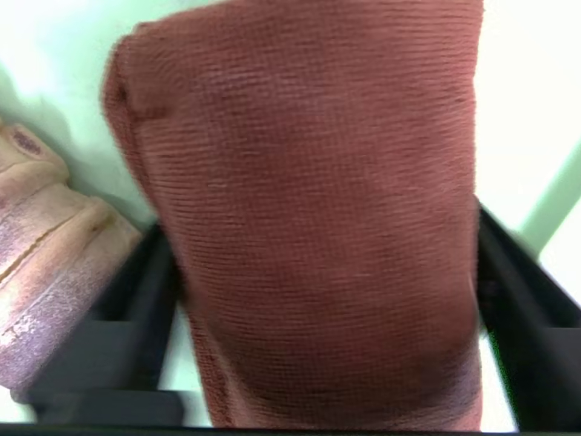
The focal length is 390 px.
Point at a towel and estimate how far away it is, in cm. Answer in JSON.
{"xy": [321, 212], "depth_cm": 7.4}
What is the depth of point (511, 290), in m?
0.09
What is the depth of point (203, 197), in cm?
7.7
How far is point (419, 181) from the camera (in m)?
0.07
